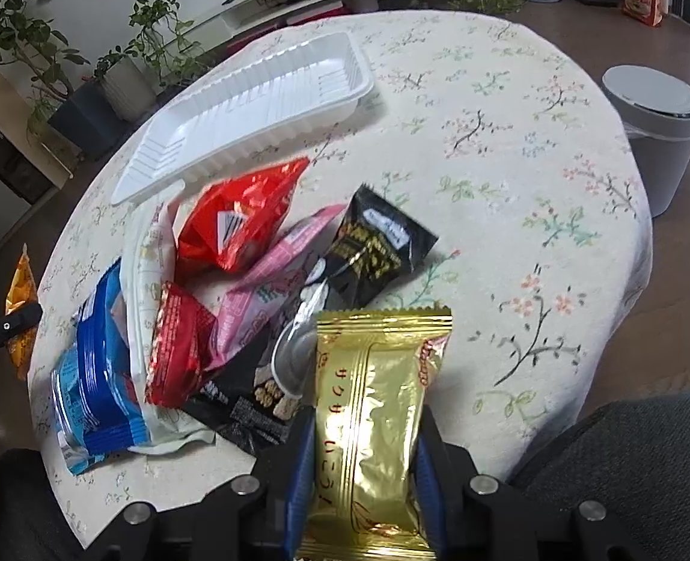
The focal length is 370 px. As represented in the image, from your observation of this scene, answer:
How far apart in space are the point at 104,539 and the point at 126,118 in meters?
2.616

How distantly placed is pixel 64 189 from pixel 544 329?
10.212ft

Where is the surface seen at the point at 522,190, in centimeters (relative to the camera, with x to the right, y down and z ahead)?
(10.4, -5.6, 19.6)

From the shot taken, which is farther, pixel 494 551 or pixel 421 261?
pixel 421 261

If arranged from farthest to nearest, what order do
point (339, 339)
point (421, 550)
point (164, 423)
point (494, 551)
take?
point (164, 423)
point (339, 339)
point (421, 550)
point (494, 551)

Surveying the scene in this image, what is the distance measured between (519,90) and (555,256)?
0.562ft

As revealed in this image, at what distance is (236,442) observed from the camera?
5.73 inches

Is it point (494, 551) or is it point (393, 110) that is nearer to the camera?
point (494, 551)

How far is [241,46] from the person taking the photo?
5.839ft

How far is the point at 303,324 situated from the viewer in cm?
15.4

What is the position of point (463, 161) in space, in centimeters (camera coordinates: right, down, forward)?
(7.6, -7.9, 22.3)

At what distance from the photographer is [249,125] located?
34.7 cm

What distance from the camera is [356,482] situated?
0.092m

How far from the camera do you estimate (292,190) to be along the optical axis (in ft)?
0.664

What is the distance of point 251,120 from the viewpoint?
0.353 metres

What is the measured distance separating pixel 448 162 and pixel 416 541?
0.700 ft

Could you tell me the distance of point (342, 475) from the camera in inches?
3.69
